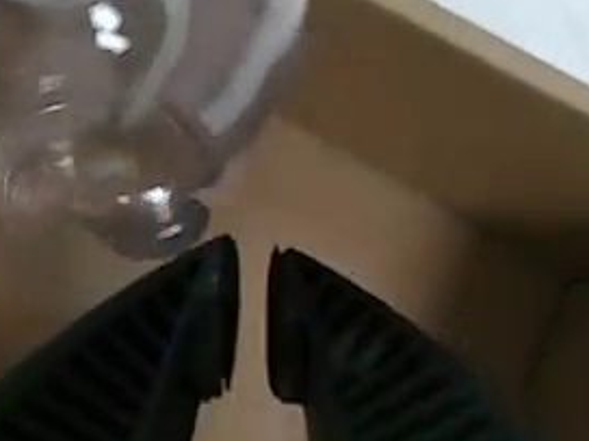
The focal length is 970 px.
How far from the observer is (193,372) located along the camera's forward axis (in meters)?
0.13

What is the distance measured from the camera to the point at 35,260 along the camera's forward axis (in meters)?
0.17

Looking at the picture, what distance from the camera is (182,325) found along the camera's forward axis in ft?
0.40

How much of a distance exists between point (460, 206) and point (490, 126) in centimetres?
3.3

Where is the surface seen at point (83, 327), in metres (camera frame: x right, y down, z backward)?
(-0.025, 0.013, -0.119)

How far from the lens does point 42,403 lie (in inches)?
4.12

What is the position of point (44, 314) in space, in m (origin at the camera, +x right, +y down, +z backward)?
(-0.043, 0.016, -0.169)

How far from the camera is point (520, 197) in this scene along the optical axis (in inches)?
6.35

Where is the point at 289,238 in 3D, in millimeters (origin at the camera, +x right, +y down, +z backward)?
(-1, 3, -175)

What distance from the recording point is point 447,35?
13.1 centimetres

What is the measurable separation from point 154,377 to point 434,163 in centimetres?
7.2

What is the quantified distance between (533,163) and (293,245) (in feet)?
0.15

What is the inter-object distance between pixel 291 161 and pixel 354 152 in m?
0.01

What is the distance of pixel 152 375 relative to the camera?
11.3 centimetres

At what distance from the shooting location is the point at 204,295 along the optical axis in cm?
13.0

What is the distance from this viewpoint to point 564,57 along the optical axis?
7.55 inches
